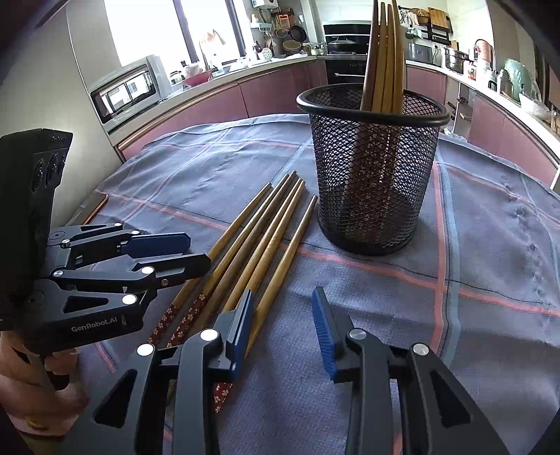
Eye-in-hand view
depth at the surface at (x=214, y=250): 16.4cm.
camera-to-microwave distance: 55.3cm.
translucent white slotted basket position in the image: Not in the image.
